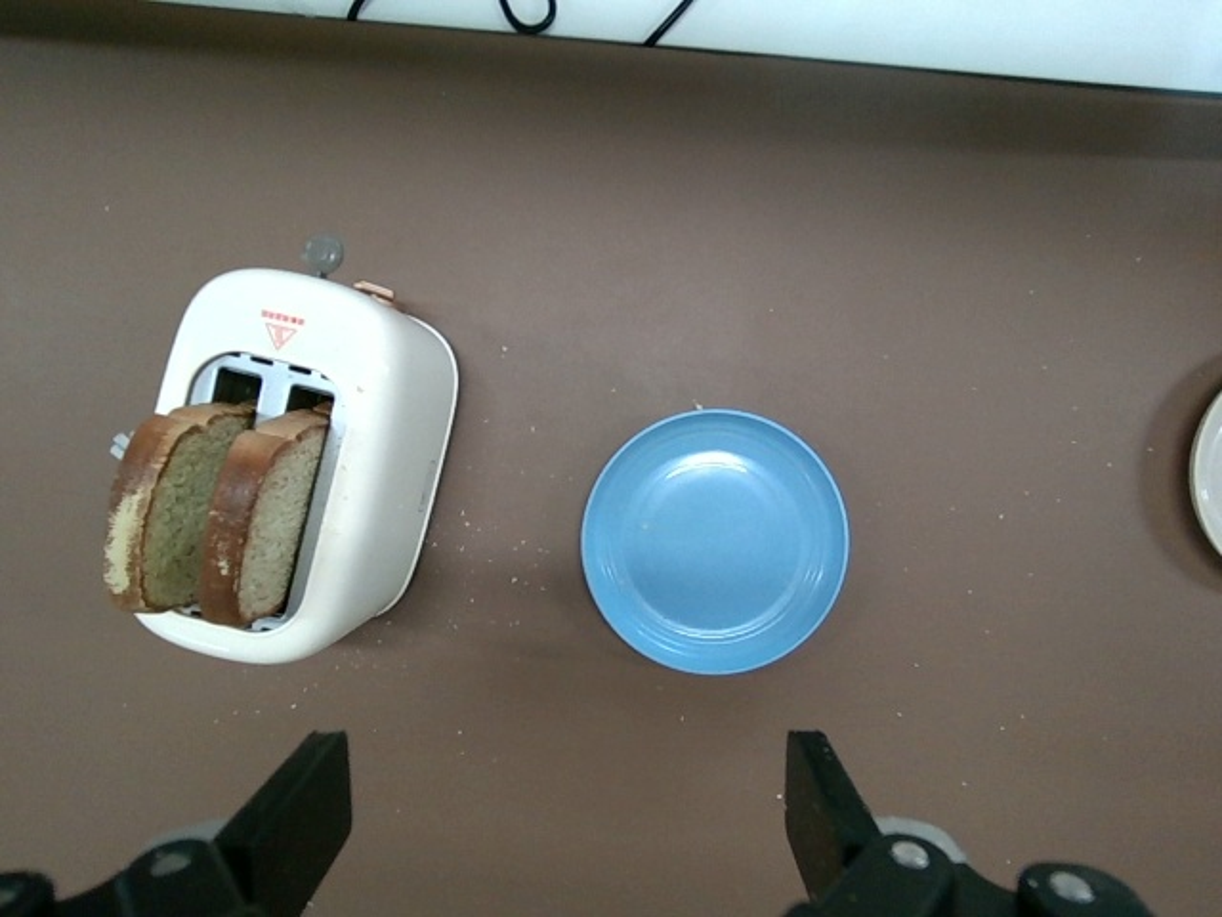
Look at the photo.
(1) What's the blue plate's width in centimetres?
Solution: 19.8 cm.
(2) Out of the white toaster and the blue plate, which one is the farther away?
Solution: The blue plate.
